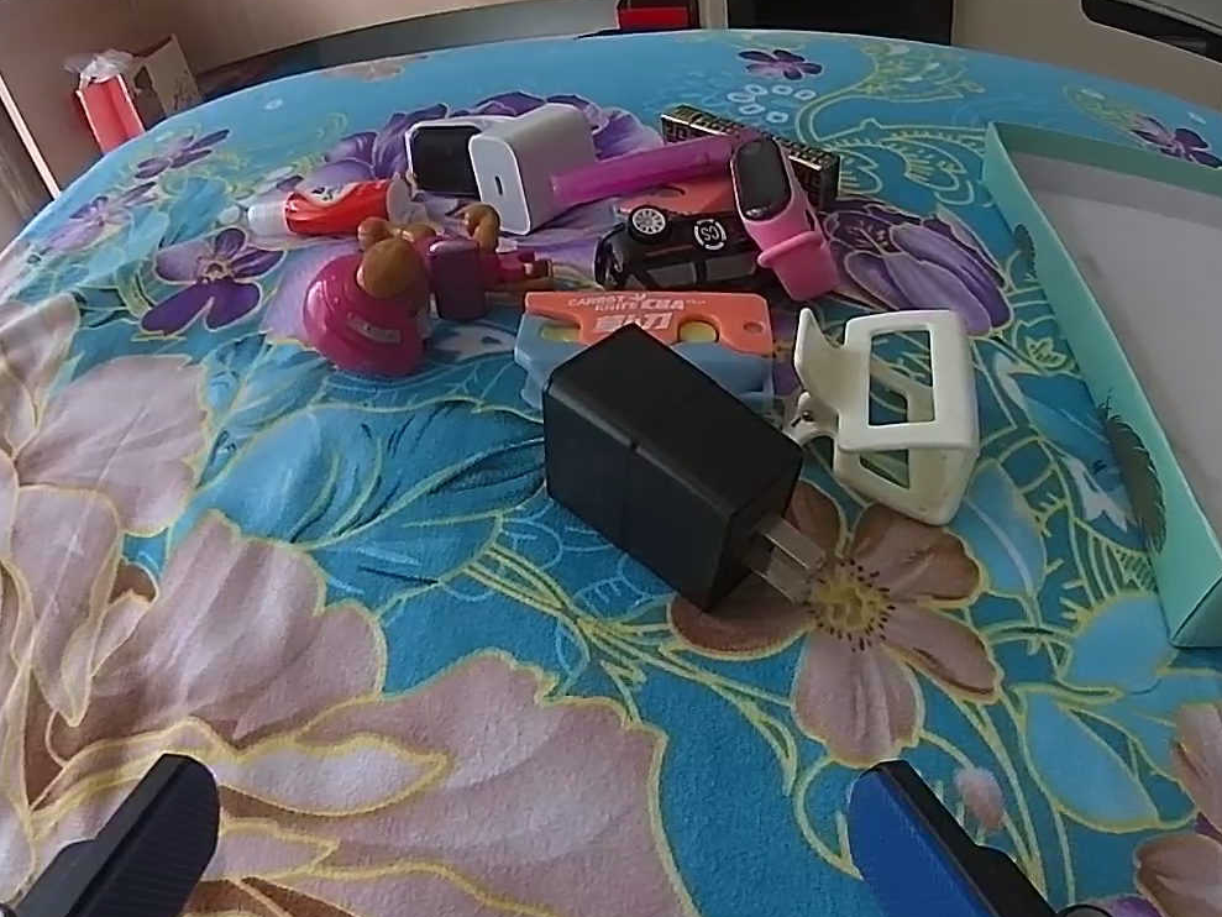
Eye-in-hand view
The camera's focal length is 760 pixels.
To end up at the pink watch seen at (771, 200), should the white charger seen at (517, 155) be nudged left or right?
Right.
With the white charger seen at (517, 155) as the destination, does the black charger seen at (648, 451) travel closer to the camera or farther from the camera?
Farther.
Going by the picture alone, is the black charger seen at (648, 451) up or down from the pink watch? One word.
Down.
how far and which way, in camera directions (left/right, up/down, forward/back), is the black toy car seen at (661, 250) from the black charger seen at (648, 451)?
Right: 1.6 centimeters / up: 6.9 centimeters / forward: 6.4 centimeters.
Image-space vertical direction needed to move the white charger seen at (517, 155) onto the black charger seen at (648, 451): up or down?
Down.
